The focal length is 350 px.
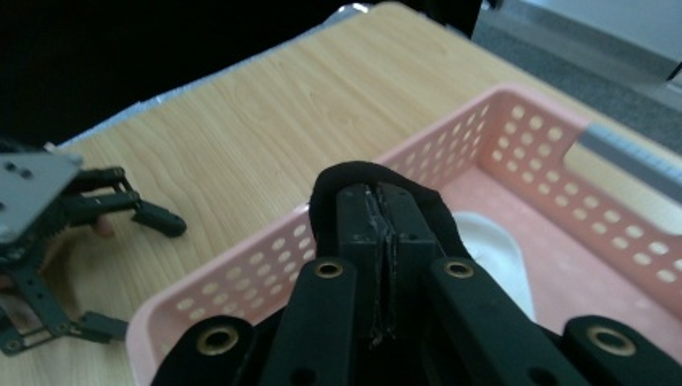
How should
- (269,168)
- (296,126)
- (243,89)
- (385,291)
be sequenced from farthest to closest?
(243,89) → (296,126) → (269,168) → (385,291)

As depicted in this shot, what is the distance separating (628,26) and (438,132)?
1.500 metres

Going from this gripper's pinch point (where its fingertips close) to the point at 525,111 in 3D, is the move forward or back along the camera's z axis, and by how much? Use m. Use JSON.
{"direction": "forward", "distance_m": 0.141}

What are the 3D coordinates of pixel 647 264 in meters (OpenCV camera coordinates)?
(0.204, 0.048, 0.231)

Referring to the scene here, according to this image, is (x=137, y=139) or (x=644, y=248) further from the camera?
(x=137, y=139)

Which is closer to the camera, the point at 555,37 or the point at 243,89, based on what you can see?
the point at 243,89

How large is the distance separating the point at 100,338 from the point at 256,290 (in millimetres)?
106

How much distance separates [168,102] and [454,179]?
329 mm

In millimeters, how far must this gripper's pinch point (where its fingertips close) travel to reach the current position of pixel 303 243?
121

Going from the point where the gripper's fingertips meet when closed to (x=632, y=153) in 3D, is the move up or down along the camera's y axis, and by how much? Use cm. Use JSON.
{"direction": "up", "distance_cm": 3.0}

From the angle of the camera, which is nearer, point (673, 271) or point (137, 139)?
point (673, 271)

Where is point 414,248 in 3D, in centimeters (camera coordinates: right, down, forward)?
(1.6, 1.2, 7.6)

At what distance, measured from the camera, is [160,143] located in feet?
1.194

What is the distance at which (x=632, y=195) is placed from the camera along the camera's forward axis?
0.289 m

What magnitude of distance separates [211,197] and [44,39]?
959 millimetres

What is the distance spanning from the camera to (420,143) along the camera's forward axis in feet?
0.770

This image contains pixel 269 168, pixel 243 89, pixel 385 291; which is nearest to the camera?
pixel 385 291

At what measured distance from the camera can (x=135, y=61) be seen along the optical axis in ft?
3.527

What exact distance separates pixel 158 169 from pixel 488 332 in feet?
1.168

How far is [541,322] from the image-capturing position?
0.234 m

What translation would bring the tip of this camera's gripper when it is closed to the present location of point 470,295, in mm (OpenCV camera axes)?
(14, 12, -50)

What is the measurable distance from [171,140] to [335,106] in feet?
0.579

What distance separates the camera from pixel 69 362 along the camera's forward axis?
24.2 cm

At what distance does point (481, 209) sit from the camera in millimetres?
287

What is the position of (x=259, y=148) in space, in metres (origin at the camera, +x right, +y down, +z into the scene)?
(-0.080, -0.044, 0.349)

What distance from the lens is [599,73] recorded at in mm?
1285

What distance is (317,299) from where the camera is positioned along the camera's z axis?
0.202 ft
